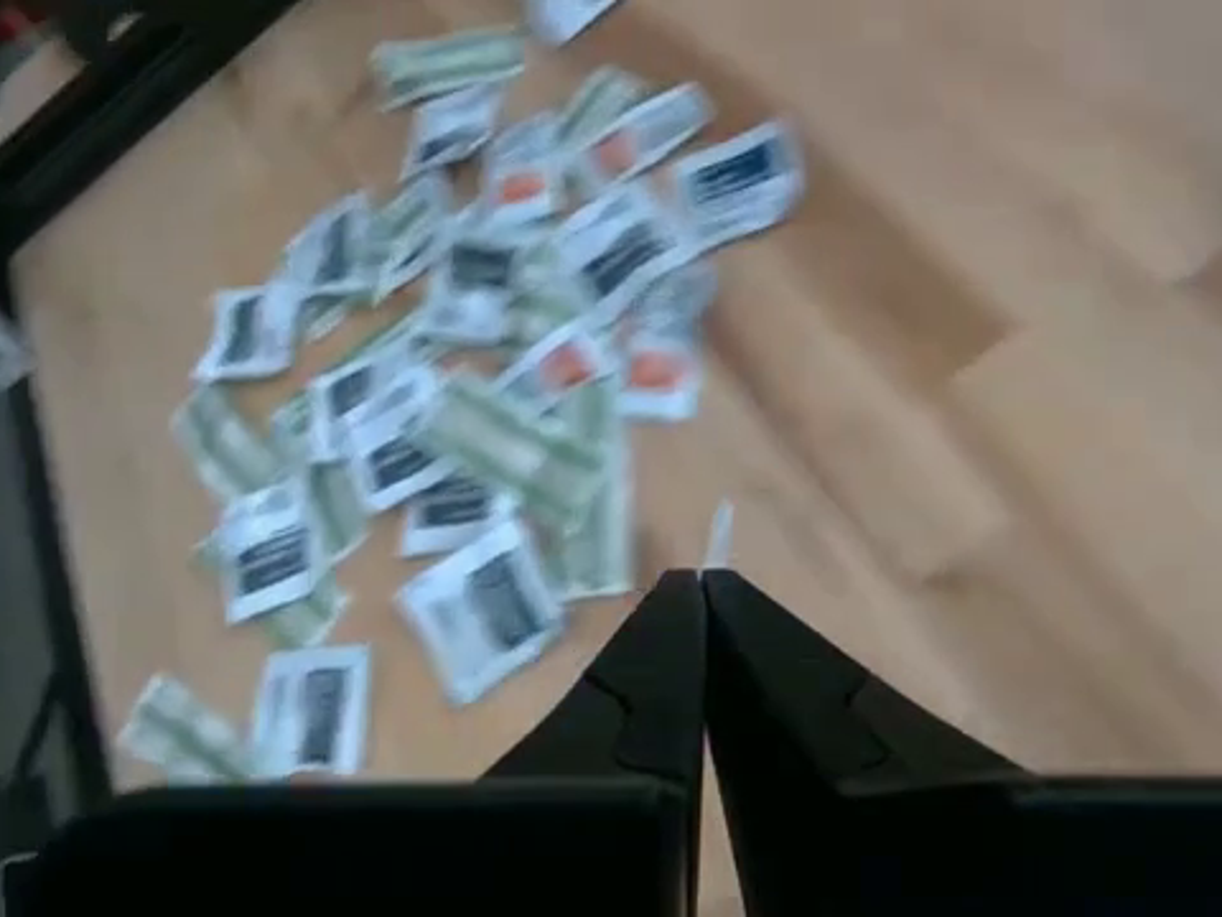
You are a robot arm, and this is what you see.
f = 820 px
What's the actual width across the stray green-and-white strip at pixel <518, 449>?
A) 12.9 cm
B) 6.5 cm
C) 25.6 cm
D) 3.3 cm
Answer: D
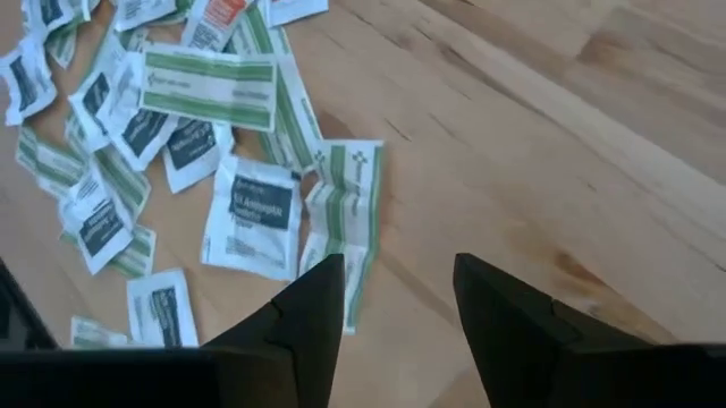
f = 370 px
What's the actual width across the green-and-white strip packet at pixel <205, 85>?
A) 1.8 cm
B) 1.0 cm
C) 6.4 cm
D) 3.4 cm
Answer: D
